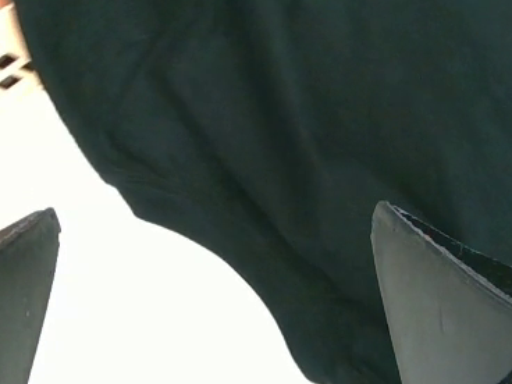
(1) How far ahead, along the approach direction, is the black cloth seen at (x=297, y=22) from the gripper fingers, in inches? Round it.
Solution: roughly 7 inches
(2) Give me the side offset to the black cloth seen at (x=297, y=22), measured from the fingertips. Measure in inches. Round it.
Solution: right 2 inches
